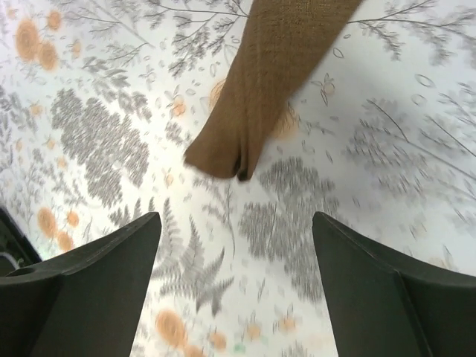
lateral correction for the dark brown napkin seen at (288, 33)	Right
